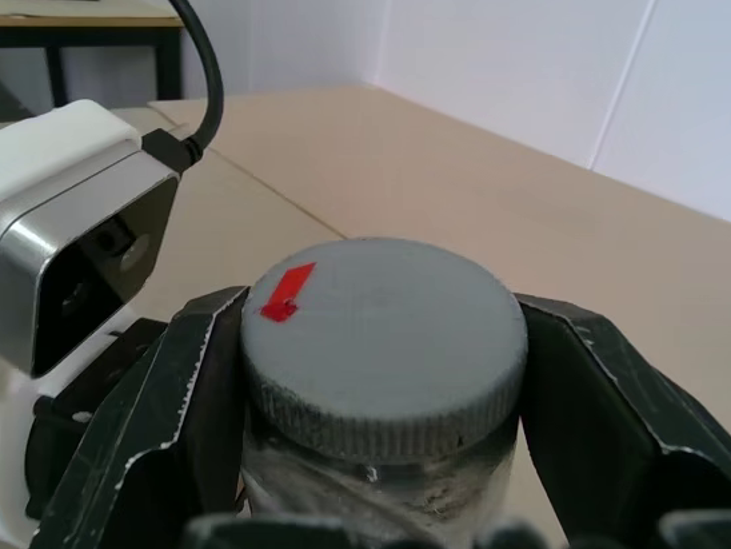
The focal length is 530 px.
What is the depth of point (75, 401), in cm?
13.0
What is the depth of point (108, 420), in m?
0.063
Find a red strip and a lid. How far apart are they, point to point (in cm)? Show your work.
Red strip: at (280, 307), depth ≈ 8.8 cm
Lid: at (384, 345), depth ≈ 8.0 cm
Offset in the image plane ≈ 1.7 cm
Depth offset = 8.8 - 8.0 = 0.8 cm
Total distance = √(offset in the image plane² + depth offset²) = √(1.7² + 0.8²) = 1.9 cm
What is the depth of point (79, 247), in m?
0.100
